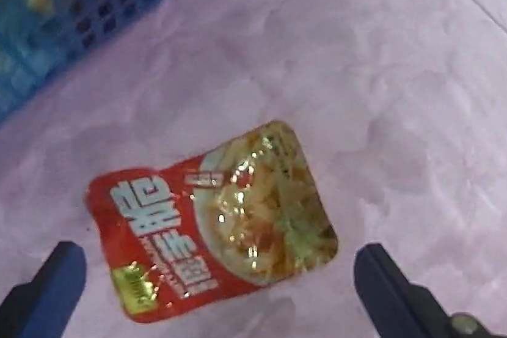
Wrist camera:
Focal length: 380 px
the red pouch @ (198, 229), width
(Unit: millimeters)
The breadth of the red pouch @ (198, 229) is about 59 millimeters.
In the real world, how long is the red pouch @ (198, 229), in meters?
The maximum extent of the red pouch @ (198, 229) is roughly 0.090 meters.
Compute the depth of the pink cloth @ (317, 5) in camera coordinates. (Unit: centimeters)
Relative to the camera, the pink cloth @ (317, 5) sits at a depth of 17.9 centimeters.
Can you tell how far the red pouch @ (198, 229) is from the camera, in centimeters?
The red pouch @ (198, 229) appears at a camera distance of 14.5 centimeters.
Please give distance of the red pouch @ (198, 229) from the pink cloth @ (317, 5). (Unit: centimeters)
The red pouch @ (198, 229) and the pink cloth @ (317, 5) are 12.5 centimeters apart.
